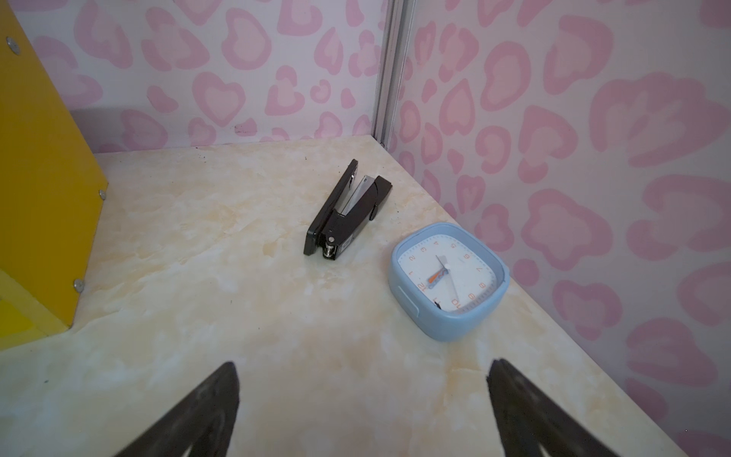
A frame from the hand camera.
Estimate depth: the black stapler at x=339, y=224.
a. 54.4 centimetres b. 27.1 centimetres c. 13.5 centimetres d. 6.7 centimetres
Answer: b.
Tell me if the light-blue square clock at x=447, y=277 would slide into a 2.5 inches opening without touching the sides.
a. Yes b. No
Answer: b.
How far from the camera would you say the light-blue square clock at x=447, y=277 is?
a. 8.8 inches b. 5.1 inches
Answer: a.
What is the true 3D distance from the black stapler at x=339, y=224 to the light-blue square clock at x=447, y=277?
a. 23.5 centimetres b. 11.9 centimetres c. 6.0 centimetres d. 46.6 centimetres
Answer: b.
